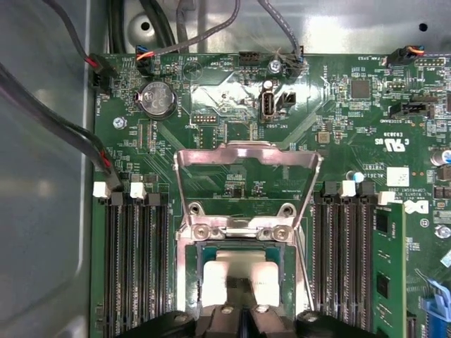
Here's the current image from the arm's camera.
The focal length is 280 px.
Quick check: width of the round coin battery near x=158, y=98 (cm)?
Just about 2.4 cm.
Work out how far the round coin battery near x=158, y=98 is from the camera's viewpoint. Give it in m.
Close to 0.164 m.
